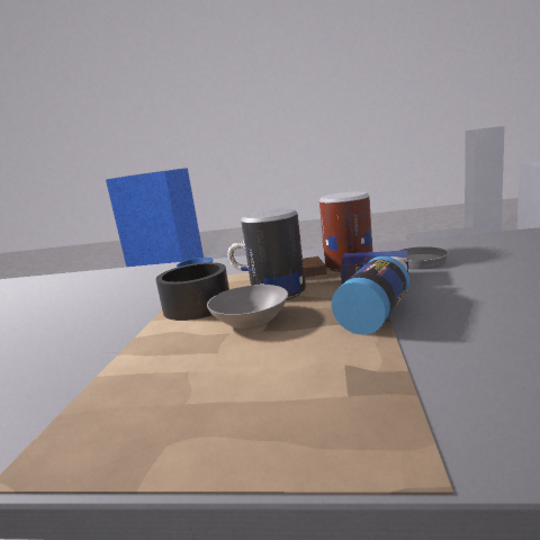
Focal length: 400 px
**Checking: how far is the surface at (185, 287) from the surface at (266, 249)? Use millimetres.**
Approx. 109 millimetres.

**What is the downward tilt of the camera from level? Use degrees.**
Approx. 16°.

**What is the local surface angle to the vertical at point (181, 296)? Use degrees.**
Approx. 0°.

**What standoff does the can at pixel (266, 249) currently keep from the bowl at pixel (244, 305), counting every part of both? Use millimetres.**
Approx. 12 millimetres.

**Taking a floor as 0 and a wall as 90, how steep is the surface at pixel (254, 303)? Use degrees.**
Approx. 44°.

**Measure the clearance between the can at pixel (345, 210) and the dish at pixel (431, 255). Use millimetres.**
Approx. 31 millimetres.

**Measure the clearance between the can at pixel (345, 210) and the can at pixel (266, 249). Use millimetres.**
Approx. 67 millimetres.

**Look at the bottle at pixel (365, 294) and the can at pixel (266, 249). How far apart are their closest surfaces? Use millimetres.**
Approx. 82 millimetres.

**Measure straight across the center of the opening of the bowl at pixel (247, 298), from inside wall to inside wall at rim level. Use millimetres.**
Approx. 90 millimetres.

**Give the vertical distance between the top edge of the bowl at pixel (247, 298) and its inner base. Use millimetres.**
Approx. 26 millimetres.

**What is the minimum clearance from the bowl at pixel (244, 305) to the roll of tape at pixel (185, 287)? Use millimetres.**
Approx. 13 millimetres.

